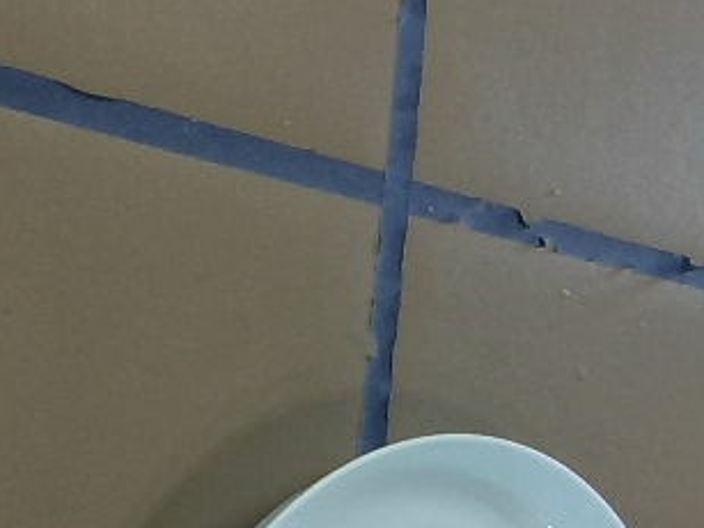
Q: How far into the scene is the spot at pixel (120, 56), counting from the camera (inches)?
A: 10.2 in.
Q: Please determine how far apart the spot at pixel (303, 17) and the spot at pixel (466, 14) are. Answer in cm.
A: 6.1 cm.
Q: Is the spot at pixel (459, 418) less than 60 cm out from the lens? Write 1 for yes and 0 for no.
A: 1
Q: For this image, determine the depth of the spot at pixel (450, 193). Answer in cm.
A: 32.2 cm.
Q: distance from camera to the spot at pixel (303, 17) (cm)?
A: 29.4 cm.
